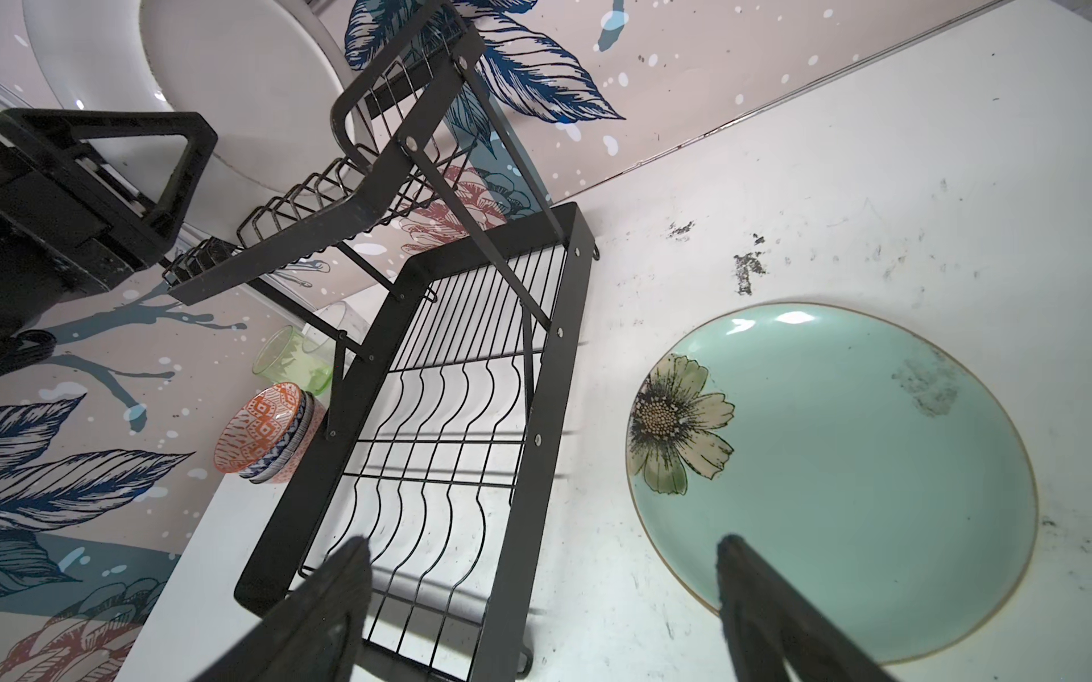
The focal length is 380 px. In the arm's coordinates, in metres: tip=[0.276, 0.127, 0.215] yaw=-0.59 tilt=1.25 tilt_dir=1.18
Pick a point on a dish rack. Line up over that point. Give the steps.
Dish rack: at (426, 467)
Going straight down, the gripper lands at: (715, 635)
Offset right in the image ≈ -0.243 m
Offset up in the image ≈ 0.144 m
Image right, in the arm's axes = (cos(yaw), sin(yaw)) = (cos(-0.59), sin(-0.59)) = (0.831, -0.556)
Image up, in the arm's axes = (-sin(yaw), cos(yaw)) = (0.556, 0.831)
Move = offset right × image right + offset up × image up = -0.243 × (0.831, -0.556) + 0.144 × (0.556, 0.831) = (-0.122, 0.255) m
New position = tip + move = (0.276, 0.127) + (-0.122, 0.255) = (0.154, 0.382) m
Length of the move = √((-0.122)² + 0.255²) = 0.283 m
Lined up before moving (within 0.02 m)? 0.283 ≥ 0.02, so no
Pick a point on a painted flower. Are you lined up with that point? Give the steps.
Painted flower: at (677, 418)
Going straight down, the gripper lands at: (715, 635)
Offset right in the image ≈ 0.013 m, ignoring height (the point only appears left of the landing spot because of the viewpoint)
Offset up in the image ≈ 0.122 m
Image right, in the arm's axes = (cos(yaw), sin(yaw)) = (cos(-0.59), sin(-0.59)) = (0.831, -0.556)
Image up, in the arm's axes = (-sin(yaw), cos(yaw)) = (0.556, 0.831)
Move = offset right × image right + offset up × image up = 0.013 × (0.831, -0.556) + 0.122 × (0.556, 0.831) = (0.079, 0.094) m
New position = tip + move = (0.276, 0.127) + (0.079, 0.094) = (0.355, 0.221) m
Length of the move = √(0.079² + 0.094²) = 0.123 m
Lined up (within 0.02 m)? 0.123 ≥ 0.02, so no
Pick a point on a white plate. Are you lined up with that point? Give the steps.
White plate: at (248, 62)
Going straight down, the gripper lands at: (715, 635)
Offset right in the image ≈ -0.161 m
Offset up in the image ≈ 0.282 m
Image right, in the arm's axes = (cos(yaw), sin(yaw)) = (cos(-0.59), sin(-0.59)) = (0.831, -0.556)
Image up, in the arm's axes = (-sin(yaw), cos(yaw)) = (0.556, 0.831)
Move = offset right × image right + offset up × image up = -0.161 × (0.831, -0.556) + 0.282 × (0.556, 0.831) = (0.023, 0.324) m
New position = tip + move = (0.276, 0.127) + (0.023, 0.324) = (0.299, 0.451) m
Length of the move = √(0.023² + 0.324²) = 0.325 m
Lined up (within 0.02 m)? 0.325 ≥ 0.02, so no
